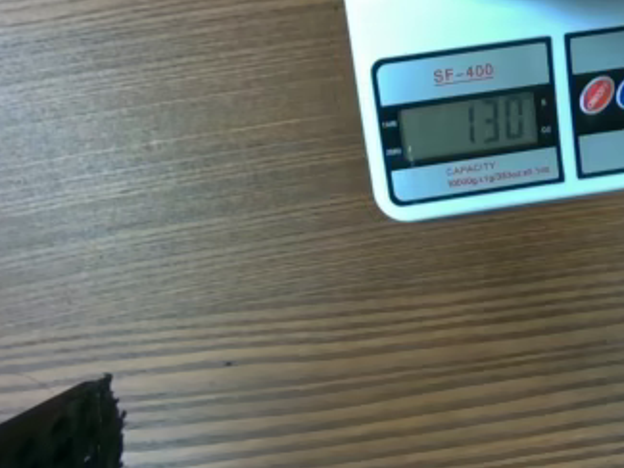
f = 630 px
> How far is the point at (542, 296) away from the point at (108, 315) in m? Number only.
0.178
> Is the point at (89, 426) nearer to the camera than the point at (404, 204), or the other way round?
point at (89, 426)
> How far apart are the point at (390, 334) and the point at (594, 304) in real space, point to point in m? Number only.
0.087
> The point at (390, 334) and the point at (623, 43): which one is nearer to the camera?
point at (623, 43)
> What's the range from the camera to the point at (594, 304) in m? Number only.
0.248
